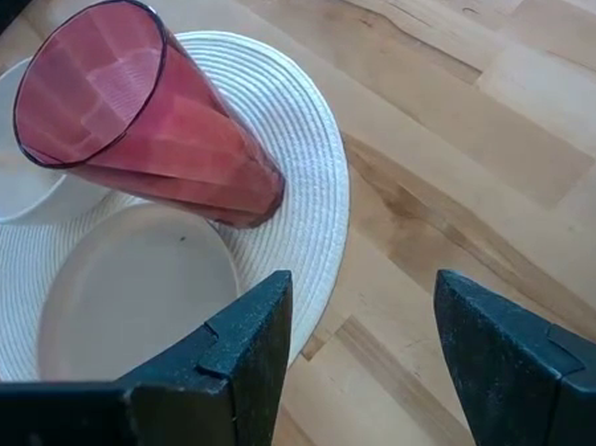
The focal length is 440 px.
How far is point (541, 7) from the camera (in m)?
0.310
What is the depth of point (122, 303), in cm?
35.1
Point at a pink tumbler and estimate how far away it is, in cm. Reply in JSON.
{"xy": [101, 115], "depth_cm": 24.9}
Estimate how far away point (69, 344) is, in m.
0.353
